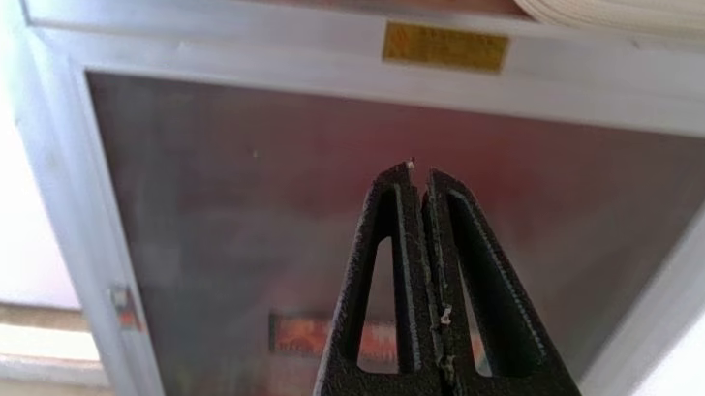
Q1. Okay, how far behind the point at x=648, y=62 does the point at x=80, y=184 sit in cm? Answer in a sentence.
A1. My estimate is 13.5cm.

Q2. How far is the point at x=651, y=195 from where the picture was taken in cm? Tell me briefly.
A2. Maybe 56.1cm.

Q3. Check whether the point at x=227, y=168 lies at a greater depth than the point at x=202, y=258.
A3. No.

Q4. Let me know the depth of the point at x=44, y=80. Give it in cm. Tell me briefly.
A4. Close to 50.7cm.

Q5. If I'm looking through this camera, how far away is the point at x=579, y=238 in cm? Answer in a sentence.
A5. It's about 60.9cm away.

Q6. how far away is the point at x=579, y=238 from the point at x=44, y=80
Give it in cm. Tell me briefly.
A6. Roughly 50.0cm.

